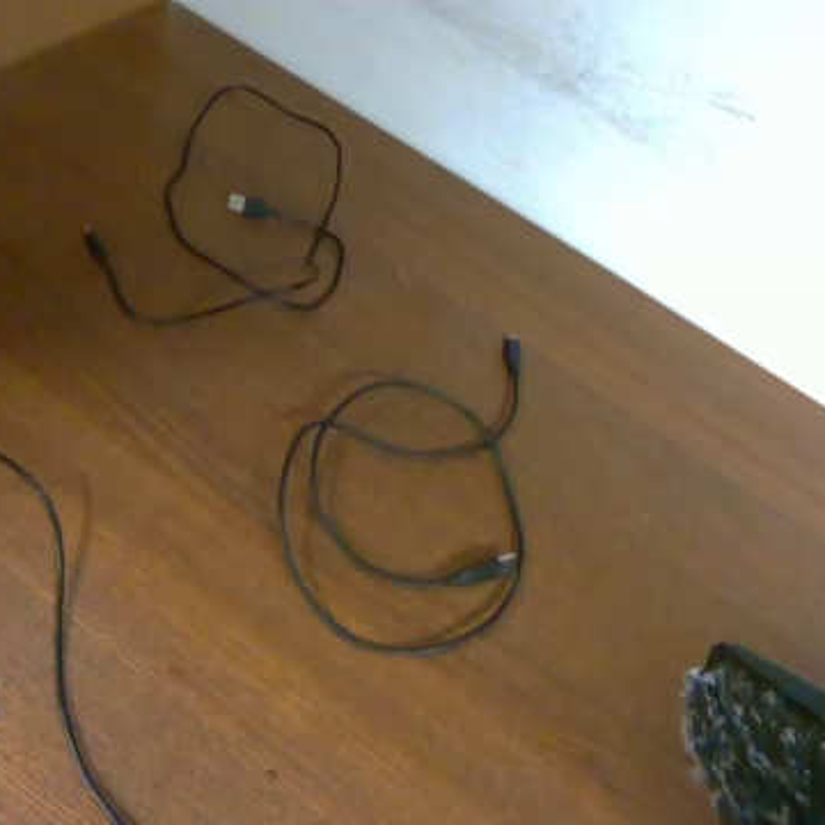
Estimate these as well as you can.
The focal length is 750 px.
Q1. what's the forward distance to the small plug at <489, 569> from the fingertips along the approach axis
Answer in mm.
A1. 305 millimeters.

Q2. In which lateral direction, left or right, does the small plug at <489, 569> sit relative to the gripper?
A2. The answer is right.

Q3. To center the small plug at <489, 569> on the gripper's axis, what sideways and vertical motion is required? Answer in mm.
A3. Go 83 millimeters right and 220 millimeters down.

